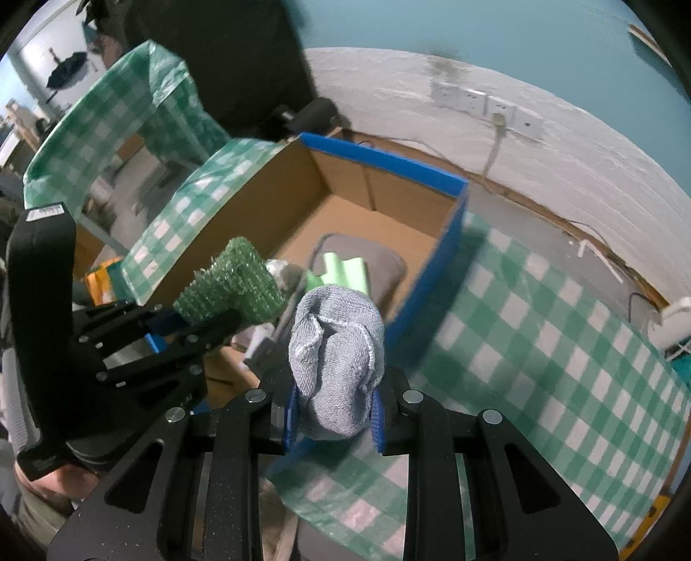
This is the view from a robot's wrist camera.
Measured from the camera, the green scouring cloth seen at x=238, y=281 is 186 millimeters away.
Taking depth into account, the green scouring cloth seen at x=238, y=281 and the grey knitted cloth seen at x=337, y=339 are 120 millimeters apart.
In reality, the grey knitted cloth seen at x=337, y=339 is 34 millimeters wide.
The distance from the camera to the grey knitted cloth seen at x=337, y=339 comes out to 92 millimeters.
